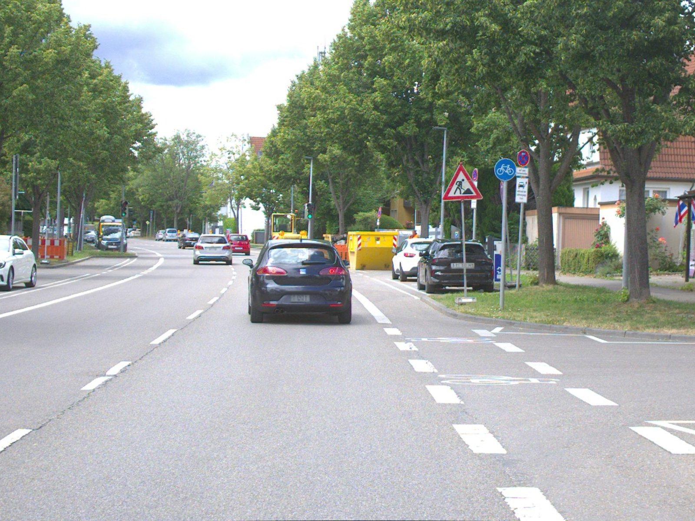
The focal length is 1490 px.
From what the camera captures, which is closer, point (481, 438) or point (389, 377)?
point (481, 438)

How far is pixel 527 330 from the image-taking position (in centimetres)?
2455

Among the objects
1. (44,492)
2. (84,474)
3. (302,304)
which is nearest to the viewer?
(44,492)

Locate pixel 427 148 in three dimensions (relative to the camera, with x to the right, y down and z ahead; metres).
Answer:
(3.50, -4.88, 65.34)

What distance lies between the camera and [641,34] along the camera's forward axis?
24.4 meters

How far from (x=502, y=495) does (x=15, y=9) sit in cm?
4244

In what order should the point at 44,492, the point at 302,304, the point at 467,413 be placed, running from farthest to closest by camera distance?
the point at 302,304
the point at 467,413
the point at 44,492

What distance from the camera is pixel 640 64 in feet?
85.3

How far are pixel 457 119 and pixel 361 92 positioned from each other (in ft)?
13.8

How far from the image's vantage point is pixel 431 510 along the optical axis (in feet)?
27.2

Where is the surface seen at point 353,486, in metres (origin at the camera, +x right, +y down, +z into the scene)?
(0.04, 1.39, 9.26)

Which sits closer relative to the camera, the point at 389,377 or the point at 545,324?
the point at 389,377

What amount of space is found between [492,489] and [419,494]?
1.54ft

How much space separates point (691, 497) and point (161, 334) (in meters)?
14.2

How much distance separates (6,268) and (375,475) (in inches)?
1151

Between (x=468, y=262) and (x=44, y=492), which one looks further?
(x=468, y=262)

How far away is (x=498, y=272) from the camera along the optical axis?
38639 mm

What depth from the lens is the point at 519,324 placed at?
25.4 m

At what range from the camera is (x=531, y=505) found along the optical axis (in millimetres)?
8458

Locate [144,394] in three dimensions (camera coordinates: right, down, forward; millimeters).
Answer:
(-1937, 1270, 14220)

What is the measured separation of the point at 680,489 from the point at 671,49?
57.9ft

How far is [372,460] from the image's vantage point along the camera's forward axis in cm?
1015

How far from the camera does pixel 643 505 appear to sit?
28.4 feet
